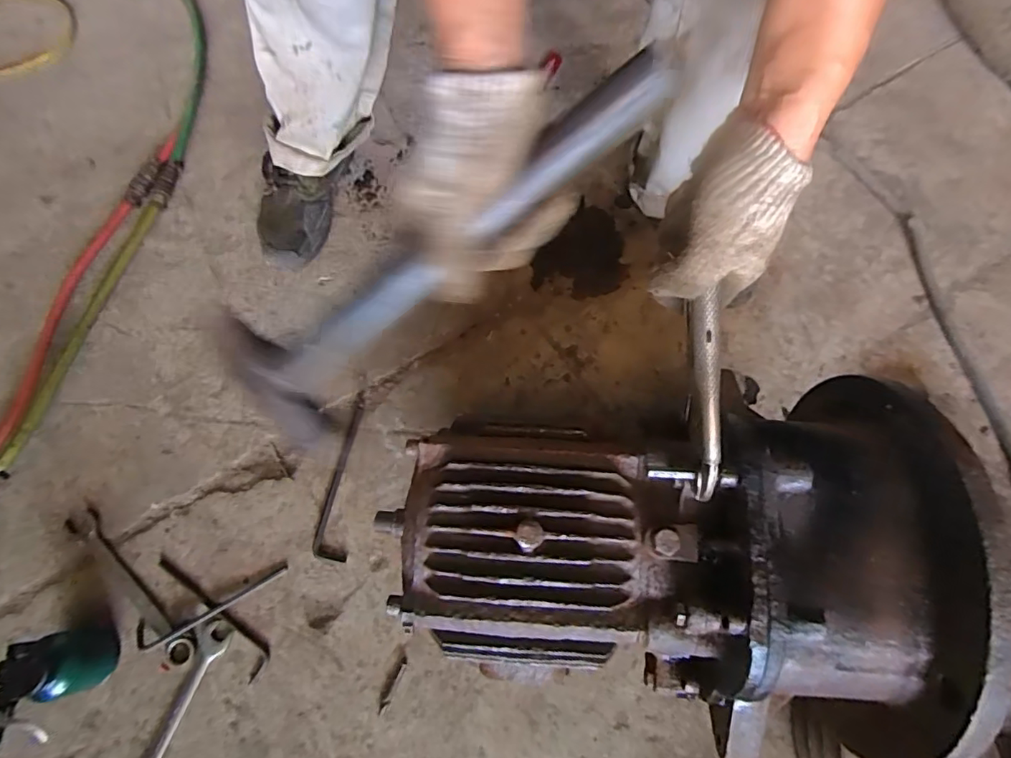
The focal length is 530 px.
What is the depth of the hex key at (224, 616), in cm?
59.9
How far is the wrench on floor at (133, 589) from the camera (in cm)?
60.8
